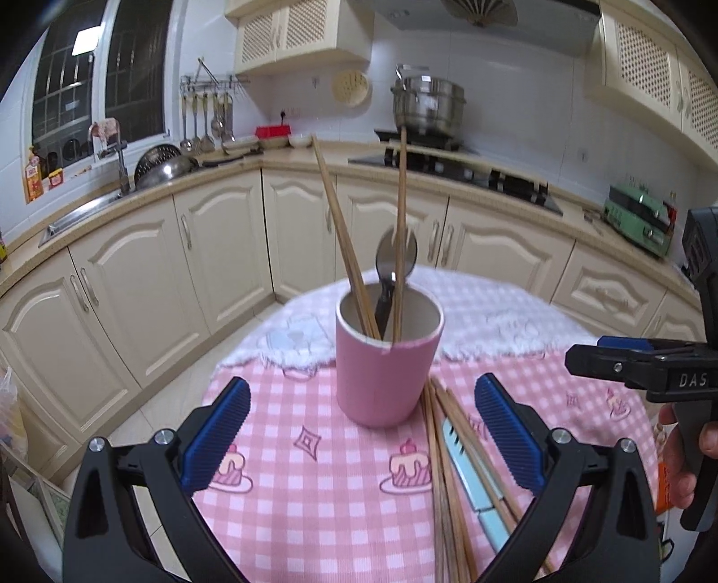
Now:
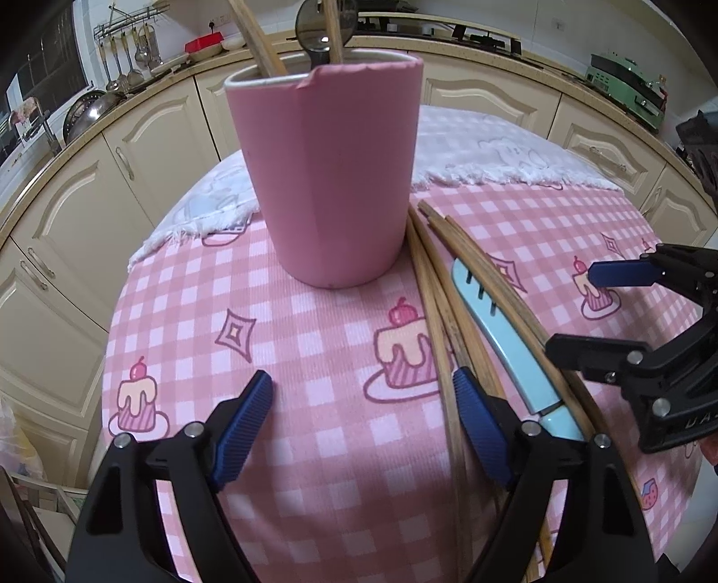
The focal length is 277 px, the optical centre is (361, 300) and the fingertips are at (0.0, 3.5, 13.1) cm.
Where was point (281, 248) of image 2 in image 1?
[342, 398]
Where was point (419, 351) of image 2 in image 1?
[413, 469]
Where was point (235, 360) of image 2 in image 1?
[306, 457]
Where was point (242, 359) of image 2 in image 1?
[311, 458]
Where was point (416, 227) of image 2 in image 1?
[429, 392]
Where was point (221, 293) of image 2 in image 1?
[298, 414]
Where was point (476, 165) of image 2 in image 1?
[478, 344]
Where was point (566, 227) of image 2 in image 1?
[534, 392]
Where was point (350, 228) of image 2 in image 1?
[389, 404]
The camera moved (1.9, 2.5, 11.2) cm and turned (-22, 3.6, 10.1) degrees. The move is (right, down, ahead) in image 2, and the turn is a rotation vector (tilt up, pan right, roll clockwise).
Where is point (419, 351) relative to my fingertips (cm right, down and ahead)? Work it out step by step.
Match in image 1: (413, 469)
Lens distortion: too large to triangulate
Depth by eye ≈ 13.0 cm
Right of the camera = (x - centre x) * depth / focal length = (419 - 361) * 13.0 / 277 = 2.7 cm
Down from the camera = (y - centre y) * depth / focal length = (351 - 300) * 13.0 / 277 = 2.4 cm
Offset = (right, down, depth) - fingertips = (2.7, 2.4, 13.0) - (0.0, 3.5, 13.1) = (2.7, -1.1, -0.1) cm
Is that point where the fingertips would close? maybe
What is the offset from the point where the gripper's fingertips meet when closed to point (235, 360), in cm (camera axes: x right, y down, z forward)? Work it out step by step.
Match in image 1: (306, 457)
Lens distortion: too large to triangulate
Depth by eye ≈ 12.8 cm
Right of the camera ≈ -6.4 cm
Down from the camera ≈ 3.1 cm
Offset = (right, down, depth) - fingertips = (-6.4, 3.1, 12.8) - (0.0, 3.5, 13.1) = (-6.4, -0.4, -0.3) cm
Is that point where the fingertips would close? no
